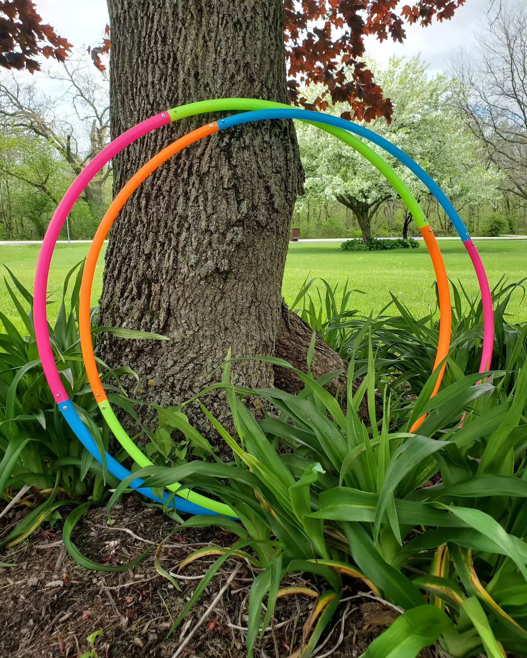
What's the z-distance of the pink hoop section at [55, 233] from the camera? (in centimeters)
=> 137.9 cm.
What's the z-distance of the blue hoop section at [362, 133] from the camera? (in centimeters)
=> 153.9 cm.
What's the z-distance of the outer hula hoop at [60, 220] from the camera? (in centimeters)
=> 138.2 cm.
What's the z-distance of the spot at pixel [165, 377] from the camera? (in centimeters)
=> 158.9 cm.
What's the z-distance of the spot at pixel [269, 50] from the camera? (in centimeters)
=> 155.5 cm.
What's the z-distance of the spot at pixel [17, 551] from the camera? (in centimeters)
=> 138.1 cm.
